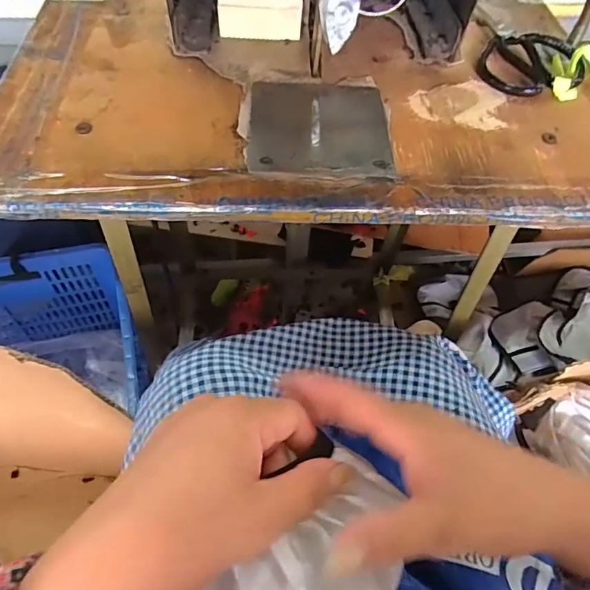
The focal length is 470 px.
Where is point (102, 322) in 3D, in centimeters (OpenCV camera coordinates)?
(-44.2, 6.4, 108.8)

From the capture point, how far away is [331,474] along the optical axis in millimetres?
241

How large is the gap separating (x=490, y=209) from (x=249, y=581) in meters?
0.321

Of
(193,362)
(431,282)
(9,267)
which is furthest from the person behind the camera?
(431,282)

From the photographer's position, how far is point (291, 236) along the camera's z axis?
3.483ft

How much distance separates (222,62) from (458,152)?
0.254m

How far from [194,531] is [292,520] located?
49 millimetres

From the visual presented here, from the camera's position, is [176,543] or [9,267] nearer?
[176,543]

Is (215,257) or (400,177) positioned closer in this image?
(400,177)

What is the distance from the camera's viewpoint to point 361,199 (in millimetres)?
386

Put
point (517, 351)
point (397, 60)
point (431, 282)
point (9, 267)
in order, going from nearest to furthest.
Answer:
1. point (397, 60)
2. point (9, 267)
3. point (517, 351)
4. point (431, 282)

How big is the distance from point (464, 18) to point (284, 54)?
0.188m

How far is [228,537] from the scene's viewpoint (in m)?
0.205

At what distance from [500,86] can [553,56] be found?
0.282ft

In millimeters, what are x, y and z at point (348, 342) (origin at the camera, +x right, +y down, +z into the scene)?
(53, 48, 471)

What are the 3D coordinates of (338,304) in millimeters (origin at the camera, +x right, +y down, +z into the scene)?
(115, 27, 1267)

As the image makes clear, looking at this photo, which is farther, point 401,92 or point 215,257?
point 215,257

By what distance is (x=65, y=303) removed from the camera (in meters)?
1.011

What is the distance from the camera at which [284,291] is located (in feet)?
3.958

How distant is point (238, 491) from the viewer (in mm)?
206

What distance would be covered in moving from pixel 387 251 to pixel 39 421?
700mm

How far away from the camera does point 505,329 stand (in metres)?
1.136

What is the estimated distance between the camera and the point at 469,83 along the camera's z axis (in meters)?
0.493
